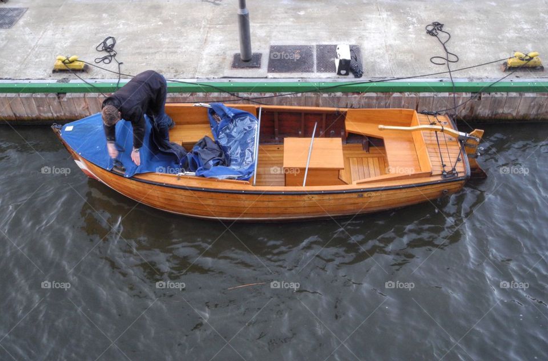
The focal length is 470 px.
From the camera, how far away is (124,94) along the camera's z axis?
8.20 metres

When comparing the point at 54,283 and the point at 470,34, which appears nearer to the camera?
the point at 54,283

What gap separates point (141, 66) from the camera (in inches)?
480

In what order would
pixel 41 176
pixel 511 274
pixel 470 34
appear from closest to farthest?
1. pixel 511 274
2. pixel 41 176
3. pixel 470 34

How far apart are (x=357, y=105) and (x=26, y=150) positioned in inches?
323

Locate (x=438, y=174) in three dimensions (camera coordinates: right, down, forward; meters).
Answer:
(3.23, -0.12, 9.22)

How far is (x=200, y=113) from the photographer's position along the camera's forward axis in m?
10.6

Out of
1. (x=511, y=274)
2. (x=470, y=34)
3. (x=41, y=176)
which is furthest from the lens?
(x=470, y=34)

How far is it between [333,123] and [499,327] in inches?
207

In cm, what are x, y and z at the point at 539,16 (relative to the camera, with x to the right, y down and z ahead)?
(765, -472, 1353)

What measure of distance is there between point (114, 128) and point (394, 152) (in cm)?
562

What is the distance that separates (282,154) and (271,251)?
2389mm

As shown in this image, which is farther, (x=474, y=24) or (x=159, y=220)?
(x=474, y=24)

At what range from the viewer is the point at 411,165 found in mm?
9633

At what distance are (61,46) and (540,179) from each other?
1259 cm

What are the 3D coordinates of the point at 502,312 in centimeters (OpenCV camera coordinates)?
(406, 234, 833)

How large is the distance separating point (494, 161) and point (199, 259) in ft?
23.5

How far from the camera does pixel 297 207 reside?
9.31m

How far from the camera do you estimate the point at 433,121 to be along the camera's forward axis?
10117mm

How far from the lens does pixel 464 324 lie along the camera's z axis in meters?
8.17

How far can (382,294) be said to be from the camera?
866 centimetres

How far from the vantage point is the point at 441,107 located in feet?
37.6
